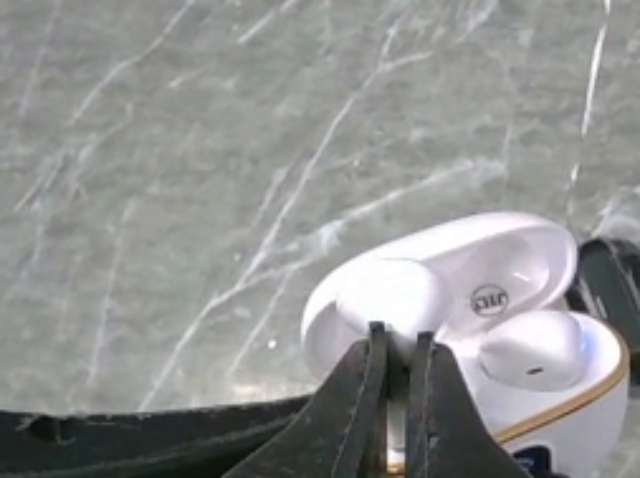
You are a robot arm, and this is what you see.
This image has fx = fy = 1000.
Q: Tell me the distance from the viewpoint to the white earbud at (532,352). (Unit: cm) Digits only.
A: 17.4
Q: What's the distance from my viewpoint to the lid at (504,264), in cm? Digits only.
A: 18.2
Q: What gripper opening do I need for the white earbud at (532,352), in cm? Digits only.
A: 1.8
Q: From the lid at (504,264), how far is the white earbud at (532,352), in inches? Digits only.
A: 0.7
